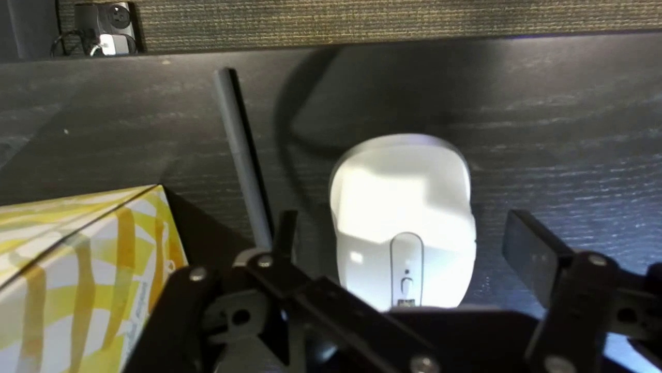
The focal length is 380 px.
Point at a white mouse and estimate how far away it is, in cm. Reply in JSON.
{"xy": [406, 207], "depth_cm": 14.7}
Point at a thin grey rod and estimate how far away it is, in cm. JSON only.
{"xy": [242, 156], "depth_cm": 17.2}
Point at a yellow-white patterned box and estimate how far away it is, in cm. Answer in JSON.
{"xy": [82, 290], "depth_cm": 12.5}
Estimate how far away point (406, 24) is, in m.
0.82
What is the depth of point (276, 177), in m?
0.18
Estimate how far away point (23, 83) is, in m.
0.17
